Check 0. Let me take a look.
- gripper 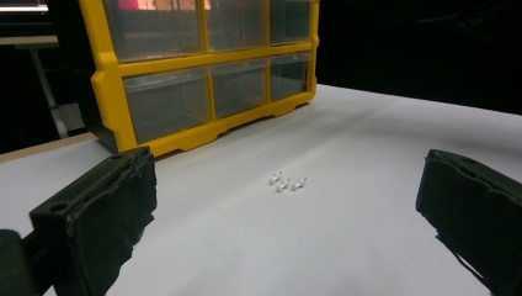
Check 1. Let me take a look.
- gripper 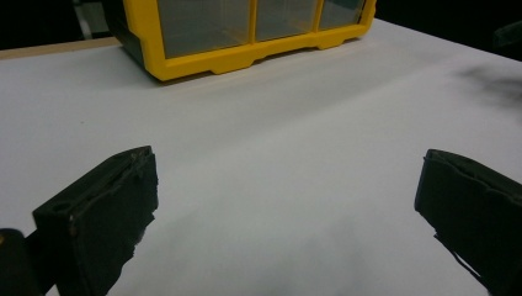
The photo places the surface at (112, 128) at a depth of 228 mm.
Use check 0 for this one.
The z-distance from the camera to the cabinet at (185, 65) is 334 mm.
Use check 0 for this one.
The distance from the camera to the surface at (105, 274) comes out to 64 mm.
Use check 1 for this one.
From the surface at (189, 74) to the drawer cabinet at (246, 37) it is 87 mm.
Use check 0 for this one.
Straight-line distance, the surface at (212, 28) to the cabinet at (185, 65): 66 mm.
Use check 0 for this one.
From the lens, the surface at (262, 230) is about 227 mm away.
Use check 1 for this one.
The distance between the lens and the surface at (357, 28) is 451 mm.
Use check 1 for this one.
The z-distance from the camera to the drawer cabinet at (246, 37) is 337 mm.
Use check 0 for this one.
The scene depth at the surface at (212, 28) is 353 mm.
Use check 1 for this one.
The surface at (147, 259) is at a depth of 146 mm.
